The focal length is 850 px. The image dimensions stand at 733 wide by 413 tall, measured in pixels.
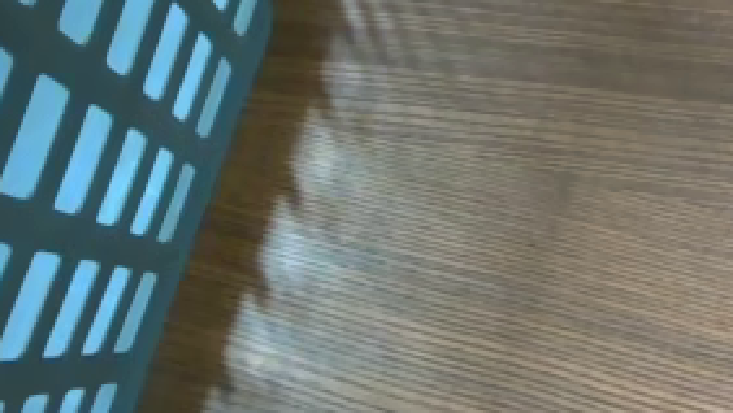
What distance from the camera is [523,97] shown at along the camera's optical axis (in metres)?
0.307

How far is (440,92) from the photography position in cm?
31.5

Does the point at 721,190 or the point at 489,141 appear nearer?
the point at 721,190

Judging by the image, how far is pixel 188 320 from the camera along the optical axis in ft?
1.056

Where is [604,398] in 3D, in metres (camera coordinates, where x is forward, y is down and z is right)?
(0.281, 0.064, 0.079)

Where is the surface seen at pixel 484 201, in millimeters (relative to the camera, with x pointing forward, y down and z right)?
(303, -2, 43)

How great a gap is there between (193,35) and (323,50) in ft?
0.286

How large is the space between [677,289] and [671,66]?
0.080m

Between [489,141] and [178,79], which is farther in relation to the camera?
[489,141]

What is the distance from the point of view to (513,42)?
0.312 metres

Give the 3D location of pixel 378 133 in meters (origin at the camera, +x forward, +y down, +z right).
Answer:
(0.318, -0.028, 0.005)

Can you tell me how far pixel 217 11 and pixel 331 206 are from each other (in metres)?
0.088

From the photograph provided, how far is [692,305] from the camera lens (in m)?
0.280

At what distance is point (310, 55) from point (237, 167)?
5.2 cm

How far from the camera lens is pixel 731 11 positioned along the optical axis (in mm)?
295

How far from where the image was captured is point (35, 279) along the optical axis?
8.03 inches

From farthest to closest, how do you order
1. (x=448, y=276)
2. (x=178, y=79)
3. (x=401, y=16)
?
1. (x=401, y=16)
2. (x=448, y=276)
3. (x=178, y=79)

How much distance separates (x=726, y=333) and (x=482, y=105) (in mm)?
115

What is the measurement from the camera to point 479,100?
31.1 cm

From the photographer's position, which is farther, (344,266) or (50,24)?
(344,266)

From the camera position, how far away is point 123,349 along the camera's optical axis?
0.898 feet

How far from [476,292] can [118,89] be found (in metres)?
0.144

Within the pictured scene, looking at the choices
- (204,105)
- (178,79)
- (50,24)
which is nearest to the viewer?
(50,24)
